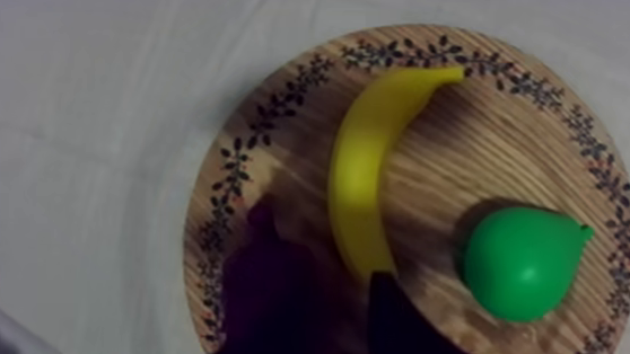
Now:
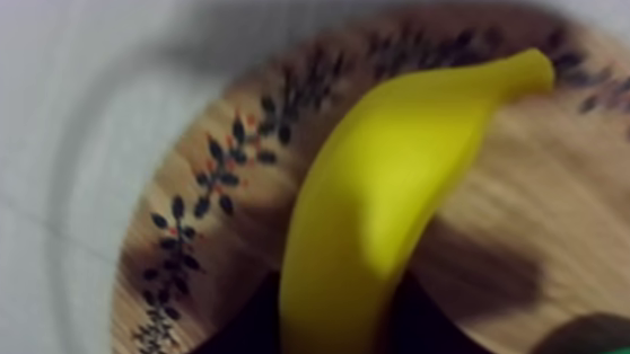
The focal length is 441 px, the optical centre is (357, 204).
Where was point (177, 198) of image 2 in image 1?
[237, 139]
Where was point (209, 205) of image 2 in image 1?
[256, 141]
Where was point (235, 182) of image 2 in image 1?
[272, 127]
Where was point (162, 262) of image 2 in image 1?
[225, 177]
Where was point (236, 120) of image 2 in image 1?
[273, 93]
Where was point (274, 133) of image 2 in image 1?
[294, 99]
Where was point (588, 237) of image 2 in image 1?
[481, 147]
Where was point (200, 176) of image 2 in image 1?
[252, 125]
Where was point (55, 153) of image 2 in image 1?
[151, 123]
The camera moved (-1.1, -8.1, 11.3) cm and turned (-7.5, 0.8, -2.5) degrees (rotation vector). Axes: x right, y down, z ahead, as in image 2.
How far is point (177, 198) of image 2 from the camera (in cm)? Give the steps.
Same point in image 1: (237, 139)
Lens distortion: too large to triangulate
Depth ≈ 15.8 cm
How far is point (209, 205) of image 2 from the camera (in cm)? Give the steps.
Same point in image 1: (256, 141)
Lens distortion: small
Corrected for the turn = (256, 141) rotated by (7.5, -0.8, 2.5) degrees = (251, 76)
Shift in y = 76 − 205 = -129 px
Pixels from centre = 76 − 204 = -128 px
Depth = (focal length × move down − pixels from centre × move ahead) / shift = (441 × (-8.1) − (-128) × 11.3) / (-129) = (-3572.1 − (-1446.4)) / (-129) = -2125.7 / (-129) = 16.5 cm
